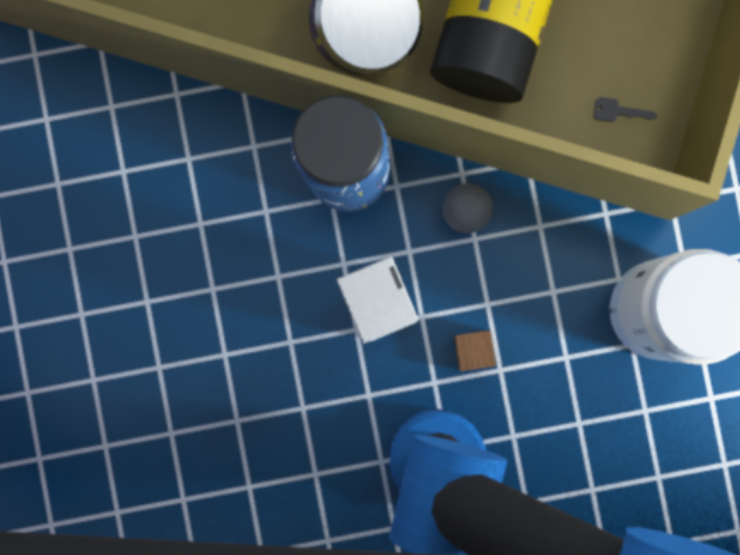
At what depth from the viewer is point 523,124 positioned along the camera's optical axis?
2.541ft

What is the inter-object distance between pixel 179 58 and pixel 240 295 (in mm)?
192

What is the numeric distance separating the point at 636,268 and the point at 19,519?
0.538 meters

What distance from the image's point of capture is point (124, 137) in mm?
790

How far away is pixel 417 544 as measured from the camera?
543 millimetres

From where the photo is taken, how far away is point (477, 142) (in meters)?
0.703

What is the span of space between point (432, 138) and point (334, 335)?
17.8 centimetres

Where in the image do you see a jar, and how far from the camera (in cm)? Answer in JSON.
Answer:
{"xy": [341, 152], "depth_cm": 64.8}

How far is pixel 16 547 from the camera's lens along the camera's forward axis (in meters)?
0.534

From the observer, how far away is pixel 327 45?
2.357ft

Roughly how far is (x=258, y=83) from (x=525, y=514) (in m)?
0.407

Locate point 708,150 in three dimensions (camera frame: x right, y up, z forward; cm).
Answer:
(24.6, 9.3, 68.0)

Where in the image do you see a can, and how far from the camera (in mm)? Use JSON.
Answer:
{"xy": [365, 17], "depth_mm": 720}

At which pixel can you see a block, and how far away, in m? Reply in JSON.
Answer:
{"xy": [475, 351], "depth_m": 0.740}

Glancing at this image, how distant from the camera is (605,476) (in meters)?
0.758

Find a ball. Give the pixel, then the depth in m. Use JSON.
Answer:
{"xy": [467, 207], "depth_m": 0.735}

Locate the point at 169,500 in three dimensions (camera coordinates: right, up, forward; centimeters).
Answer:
(-16.3, -18.2, 77.1)

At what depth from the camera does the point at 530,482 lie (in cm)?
76.1
